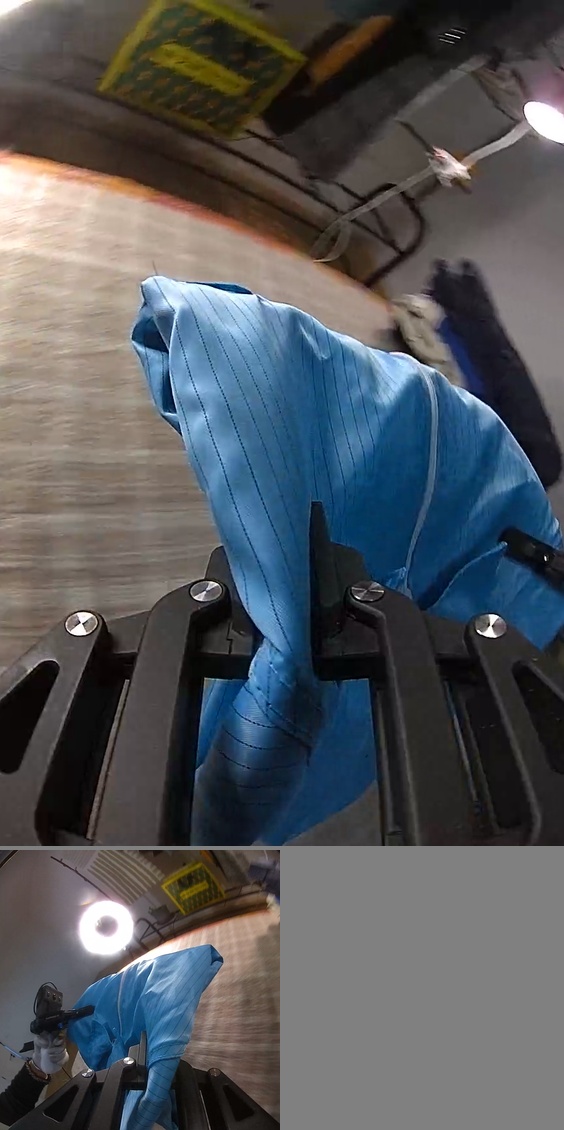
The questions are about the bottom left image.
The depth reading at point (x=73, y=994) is 232.4 cm.
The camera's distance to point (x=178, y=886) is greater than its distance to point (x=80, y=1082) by 61.6 cm.
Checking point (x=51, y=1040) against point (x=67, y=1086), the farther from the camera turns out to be point (x=51, y=1040).
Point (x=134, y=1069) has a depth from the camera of 7.0 cm.
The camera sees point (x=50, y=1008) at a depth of 22.3 cm.
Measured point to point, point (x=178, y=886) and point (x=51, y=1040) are 101.9 cm apart.
